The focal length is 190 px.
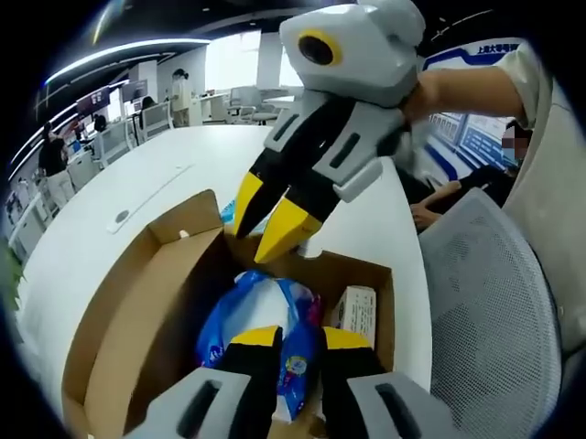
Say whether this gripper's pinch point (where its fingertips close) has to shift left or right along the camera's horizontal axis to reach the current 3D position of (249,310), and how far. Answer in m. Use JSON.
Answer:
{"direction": "left", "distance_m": 0.039}

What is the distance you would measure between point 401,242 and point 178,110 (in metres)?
3.62

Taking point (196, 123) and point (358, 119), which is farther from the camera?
point (196, 123)

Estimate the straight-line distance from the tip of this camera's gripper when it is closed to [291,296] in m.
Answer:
0.02

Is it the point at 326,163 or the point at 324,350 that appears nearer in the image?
the point at 324,350

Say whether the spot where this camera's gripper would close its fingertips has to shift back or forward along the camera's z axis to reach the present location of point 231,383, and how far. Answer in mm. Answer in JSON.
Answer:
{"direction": "back", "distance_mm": 73}

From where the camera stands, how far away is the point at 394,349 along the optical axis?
10.3 cm

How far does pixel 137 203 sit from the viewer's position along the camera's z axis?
0.32m

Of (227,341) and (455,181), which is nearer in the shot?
(227,341)

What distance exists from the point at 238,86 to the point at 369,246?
483.8 cm

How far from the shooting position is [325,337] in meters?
0.09

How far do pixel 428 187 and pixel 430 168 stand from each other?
1634mm

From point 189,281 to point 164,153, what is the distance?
2.200 feet

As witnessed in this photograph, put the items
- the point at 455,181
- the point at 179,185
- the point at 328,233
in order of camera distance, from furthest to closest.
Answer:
the point at 455,181
the point at 179,185
the point at 328,233

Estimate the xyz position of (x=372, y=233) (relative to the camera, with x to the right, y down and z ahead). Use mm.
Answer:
(118, -7, 311)

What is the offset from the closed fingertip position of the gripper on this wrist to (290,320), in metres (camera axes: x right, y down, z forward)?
(-0.006, 0.012, 0.012)

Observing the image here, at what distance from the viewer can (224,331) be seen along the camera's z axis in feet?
0.42

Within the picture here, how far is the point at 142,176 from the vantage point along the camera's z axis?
0.41 meters

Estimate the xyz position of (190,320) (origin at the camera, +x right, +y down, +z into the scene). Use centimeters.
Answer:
(-8.9, 6.6, 12.6)

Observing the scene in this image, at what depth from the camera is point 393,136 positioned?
3.93 inches

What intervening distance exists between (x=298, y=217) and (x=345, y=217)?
0.24 meters

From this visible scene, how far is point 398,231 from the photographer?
1.058 ft

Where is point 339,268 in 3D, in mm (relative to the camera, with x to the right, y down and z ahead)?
(31, 26, 159)

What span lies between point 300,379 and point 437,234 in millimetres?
327

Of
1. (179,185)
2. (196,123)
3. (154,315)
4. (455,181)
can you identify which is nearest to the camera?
(154,315)

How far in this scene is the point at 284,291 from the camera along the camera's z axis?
151 mm

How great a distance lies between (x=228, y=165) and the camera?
441mm
